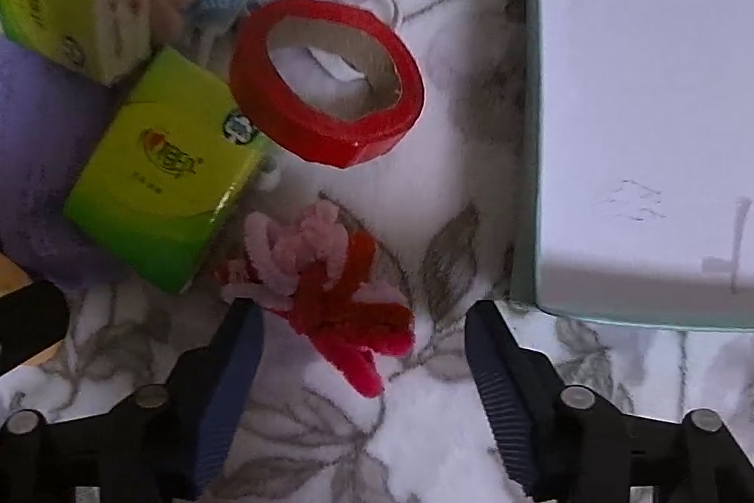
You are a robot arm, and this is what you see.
**Does a 2 centimetres opening suffice to grasp the red tape roll near (291,22) across its width? Reply YES or NO.**
NO

**How far is it from the white tray near (731,150) over to the red tape roll near (291,22)?**
approx. 16.7 centimetres

